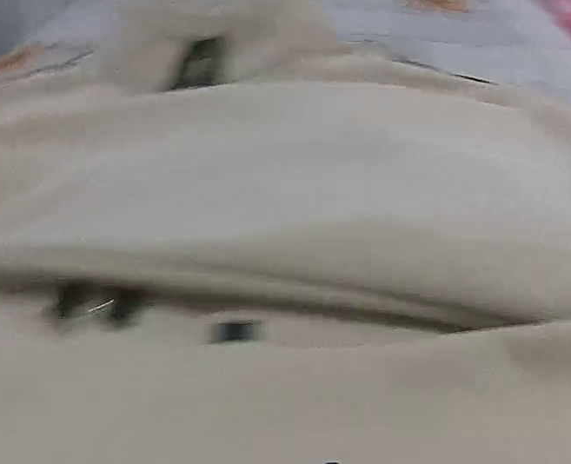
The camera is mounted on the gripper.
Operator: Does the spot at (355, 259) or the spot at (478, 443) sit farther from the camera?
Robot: spot at (355, 259)
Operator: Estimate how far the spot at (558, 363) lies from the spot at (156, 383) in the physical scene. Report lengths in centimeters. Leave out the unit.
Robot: 15
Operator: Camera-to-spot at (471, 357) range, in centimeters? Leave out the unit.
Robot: 18
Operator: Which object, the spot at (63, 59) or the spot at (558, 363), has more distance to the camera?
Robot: spot at (63, 59)
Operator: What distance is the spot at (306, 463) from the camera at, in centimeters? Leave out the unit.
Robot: 16
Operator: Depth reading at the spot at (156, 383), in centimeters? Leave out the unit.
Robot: 19
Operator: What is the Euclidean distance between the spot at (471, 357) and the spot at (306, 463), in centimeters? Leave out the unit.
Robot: 7
